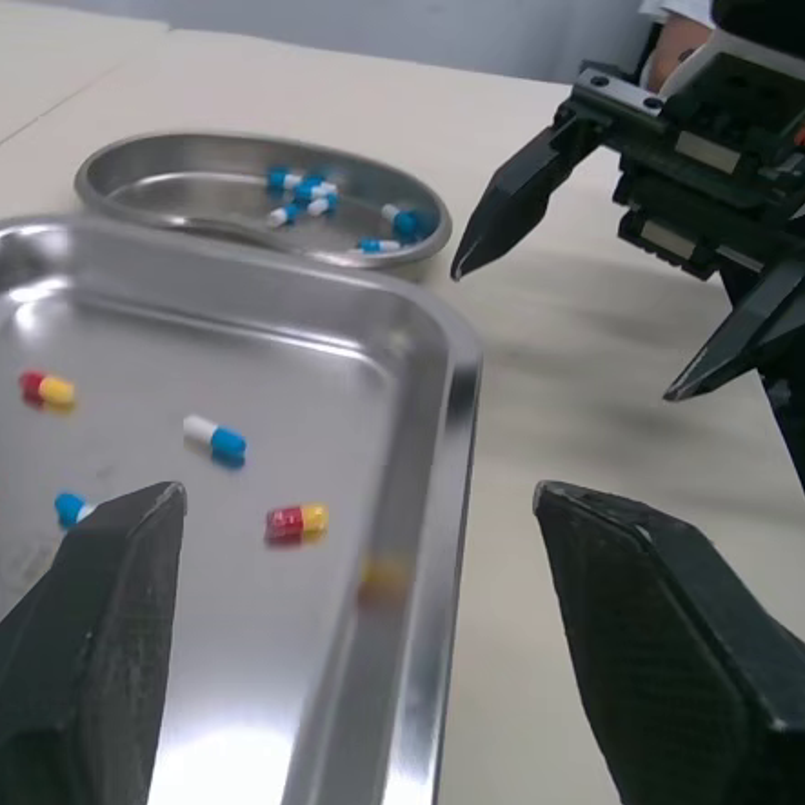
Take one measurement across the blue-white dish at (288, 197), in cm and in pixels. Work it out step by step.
Actual span: about 17.8 cm
Opposite edges: (91, 156), (452, 231)
Span in pixels = sqrt((452 - 91)^2 + (231 - 156)^2) = 369 px
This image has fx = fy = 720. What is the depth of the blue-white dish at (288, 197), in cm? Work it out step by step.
Depth = focal length * actual span / span in pixels = 720 * 17.8 / 369 = 34.7 cm
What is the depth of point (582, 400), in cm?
26.5
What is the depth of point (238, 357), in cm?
27.4
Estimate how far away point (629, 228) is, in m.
0.266
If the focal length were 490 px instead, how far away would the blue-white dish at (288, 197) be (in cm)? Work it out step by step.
Depth = focal length * actual span / span in pixels = 490 * 17.8 / 369 = 23.6 cm
